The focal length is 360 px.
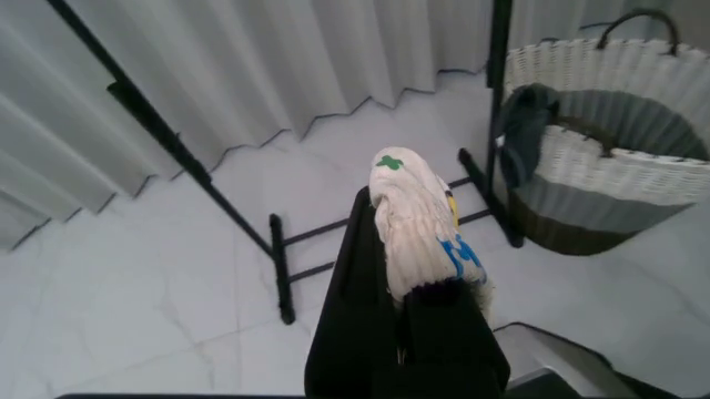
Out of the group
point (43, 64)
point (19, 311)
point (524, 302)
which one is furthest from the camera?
point (19, 311)

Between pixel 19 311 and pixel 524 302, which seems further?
pixel 19 311

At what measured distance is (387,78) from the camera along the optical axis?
139.8cm

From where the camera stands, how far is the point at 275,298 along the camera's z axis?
3.722 feet

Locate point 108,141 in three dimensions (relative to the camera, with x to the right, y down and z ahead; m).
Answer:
(-0.959, -0.245, 1.389)

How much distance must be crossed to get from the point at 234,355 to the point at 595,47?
1.244 metres

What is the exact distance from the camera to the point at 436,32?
1.331 m

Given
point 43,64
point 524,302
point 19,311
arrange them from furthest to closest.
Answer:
point 19,311 → point 43,64 → point 524,302

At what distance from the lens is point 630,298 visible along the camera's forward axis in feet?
3.008

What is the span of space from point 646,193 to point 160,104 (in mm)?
1452

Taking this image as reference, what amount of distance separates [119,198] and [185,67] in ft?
2.345

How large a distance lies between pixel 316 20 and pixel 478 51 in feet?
2.197

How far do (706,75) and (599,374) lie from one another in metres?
0.631

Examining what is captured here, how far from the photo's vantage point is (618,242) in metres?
0.913

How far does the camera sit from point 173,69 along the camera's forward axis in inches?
49.58

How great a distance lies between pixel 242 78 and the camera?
1335mm

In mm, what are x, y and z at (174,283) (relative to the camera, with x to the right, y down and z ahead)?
(-627, 281, 1255)

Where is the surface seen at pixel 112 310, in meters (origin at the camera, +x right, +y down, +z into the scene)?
(-0.841, 0.376, 1.242)

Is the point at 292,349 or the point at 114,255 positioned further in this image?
the point at 114,255

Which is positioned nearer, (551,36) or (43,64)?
(43,64)

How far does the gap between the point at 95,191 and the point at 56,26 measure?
0.702 meters

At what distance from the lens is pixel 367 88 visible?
1.506 m

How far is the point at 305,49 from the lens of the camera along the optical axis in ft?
4.301
